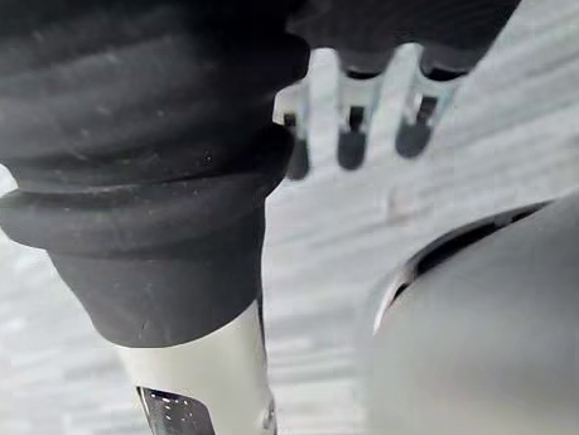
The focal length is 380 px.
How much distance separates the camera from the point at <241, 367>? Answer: 86 millimeters
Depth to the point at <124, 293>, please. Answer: 67 millimeters
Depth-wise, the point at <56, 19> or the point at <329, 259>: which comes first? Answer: the point at <56, 19>
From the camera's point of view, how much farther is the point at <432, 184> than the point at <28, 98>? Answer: 478 millimeters
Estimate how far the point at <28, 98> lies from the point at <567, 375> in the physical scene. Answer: 125 millimeters
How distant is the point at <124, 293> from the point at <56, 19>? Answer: 42 millimeters
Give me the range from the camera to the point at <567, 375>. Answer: 91 millimeters
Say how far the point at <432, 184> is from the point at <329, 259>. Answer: 200 millimeters
